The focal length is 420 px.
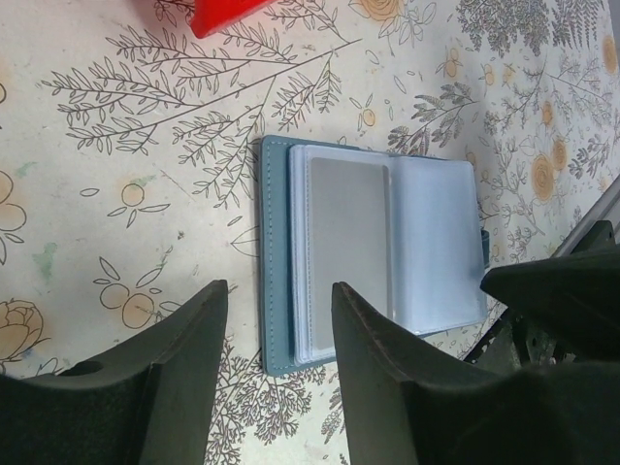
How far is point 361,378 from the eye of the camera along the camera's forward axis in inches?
3.62

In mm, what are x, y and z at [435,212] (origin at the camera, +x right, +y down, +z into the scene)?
(69, -11, 237)

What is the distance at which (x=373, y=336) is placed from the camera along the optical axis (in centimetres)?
9.4

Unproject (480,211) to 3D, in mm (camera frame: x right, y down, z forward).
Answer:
(117, -15, 293)

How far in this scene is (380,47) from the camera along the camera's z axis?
9.16 inches

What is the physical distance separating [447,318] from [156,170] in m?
0.178

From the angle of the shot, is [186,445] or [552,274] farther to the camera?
[552,274]

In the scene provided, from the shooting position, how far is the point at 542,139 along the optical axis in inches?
14.02

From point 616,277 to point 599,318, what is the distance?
2.3cm

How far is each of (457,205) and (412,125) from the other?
0.054 metres

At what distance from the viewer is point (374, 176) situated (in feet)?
0.691

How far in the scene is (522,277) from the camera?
23.0 centimetres

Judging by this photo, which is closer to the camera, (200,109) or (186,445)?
(186,445)

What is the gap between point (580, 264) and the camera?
0.712 feet

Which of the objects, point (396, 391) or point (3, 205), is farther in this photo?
point (3, 205)

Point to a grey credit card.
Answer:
(346, 241)

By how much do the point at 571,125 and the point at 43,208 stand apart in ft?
1.409

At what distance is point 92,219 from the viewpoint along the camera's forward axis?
13.9cm
